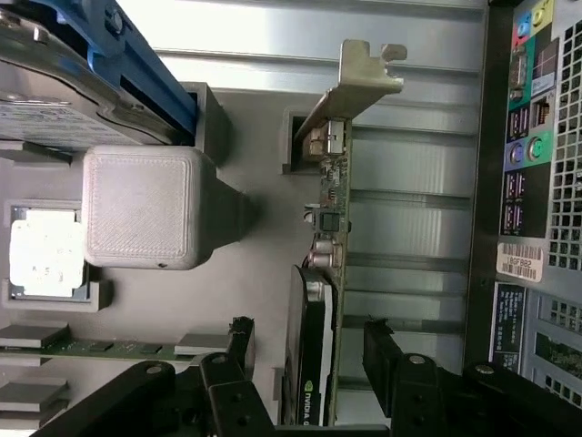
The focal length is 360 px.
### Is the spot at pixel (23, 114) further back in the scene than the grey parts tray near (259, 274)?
nope

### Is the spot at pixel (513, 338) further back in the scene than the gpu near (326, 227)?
yep

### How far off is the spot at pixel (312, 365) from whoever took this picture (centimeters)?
15

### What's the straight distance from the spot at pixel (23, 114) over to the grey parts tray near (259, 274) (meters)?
0.14

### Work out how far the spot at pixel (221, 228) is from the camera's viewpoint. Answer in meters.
0.12

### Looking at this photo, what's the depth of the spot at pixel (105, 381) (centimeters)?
22

